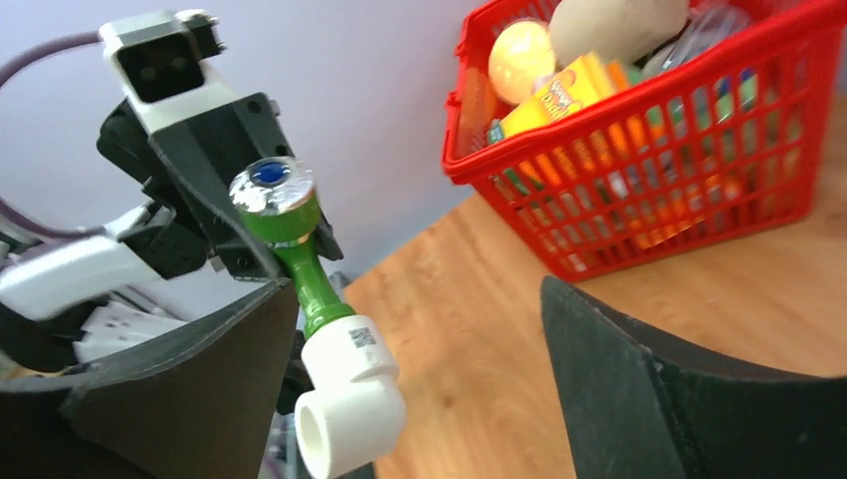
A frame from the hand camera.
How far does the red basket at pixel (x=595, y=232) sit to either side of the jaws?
19.1 centimetres to the right
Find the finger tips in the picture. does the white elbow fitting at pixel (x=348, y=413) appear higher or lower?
lower
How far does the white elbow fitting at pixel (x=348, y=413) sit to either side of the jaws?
2.1 centimetres to the left
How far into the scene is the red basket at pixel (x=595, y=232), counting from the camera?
45.1 centimetres
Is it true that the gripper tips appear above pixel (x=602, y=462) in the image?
yes
